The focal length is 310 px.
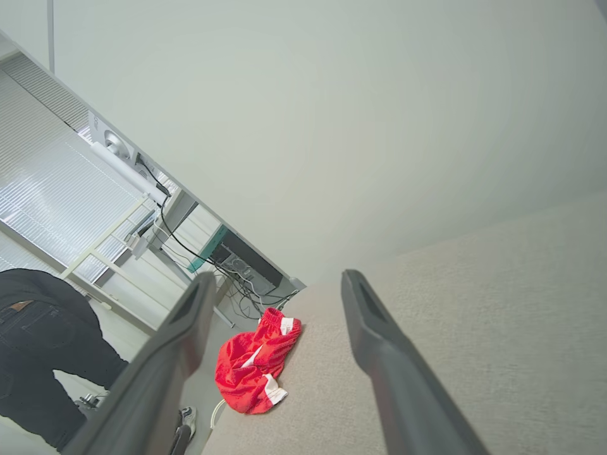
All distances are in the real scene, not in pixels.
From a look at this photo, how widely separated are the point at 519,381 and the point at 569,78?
46.2cm

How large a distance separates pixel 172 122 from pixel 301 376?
0.737 metres

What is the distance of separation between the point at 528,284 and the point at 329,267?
0.735 meters

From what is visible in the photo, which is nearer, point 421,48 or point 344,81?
point 421,48

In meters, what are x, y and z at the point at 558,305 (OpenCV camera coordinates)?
(0.204, 0.063, 0.259)

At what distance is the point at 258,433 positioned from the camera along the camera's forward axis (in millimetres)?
417

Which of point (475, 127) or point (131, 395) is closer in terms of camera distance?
point (131, 395)

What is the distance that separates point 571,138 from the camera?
1.728 ft

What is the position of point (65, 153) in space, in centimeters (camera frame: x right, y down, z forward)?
(-168.2, -52.7, 209.3)

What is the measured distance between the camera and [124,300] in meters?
2.020

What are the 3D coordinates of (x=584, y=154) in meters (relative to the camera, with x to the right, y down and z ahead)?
(0.448, -0.116, 0.534)

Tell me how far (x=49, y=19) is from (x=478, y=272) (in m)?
1.041

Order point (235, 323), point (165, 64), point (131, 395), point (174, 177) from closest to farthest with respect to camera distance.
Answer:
point (131, 395) → point (165, 64) → point (174, 177) → point (235, 323)

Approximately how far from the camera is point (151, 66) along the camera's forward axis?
74.3 centimetres

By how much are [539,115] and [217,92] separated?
2.016 ft

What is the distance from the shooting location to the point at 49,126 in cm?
208.5

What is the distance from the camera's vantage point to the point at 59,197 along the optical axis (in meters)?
1.995

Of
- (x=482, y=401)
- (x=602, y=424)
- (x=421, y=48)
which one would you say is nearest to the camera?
(x=602, y=424)

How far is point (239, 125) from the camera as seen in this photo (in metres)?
0.767

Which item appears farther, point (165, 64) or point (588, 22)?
point (165, 64)

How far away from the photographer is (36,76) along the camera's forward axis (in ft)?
6.941

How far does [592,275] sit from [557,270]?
28mm

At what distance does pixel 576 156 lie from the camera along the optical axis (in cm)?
54.0
